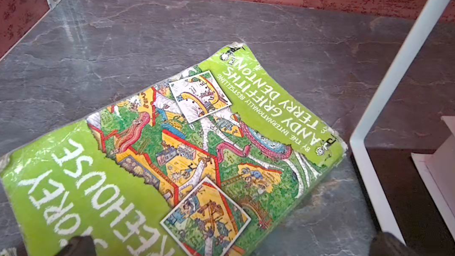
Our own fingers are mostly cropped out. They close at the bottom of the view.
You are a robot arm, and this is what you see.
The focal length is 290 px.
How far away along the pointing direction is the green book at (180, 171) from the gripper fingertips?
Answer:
3.2 inches
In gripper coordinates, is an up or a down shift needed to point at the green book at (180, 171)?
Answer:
down
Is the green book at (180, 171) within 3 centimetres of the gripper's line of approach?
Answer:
no
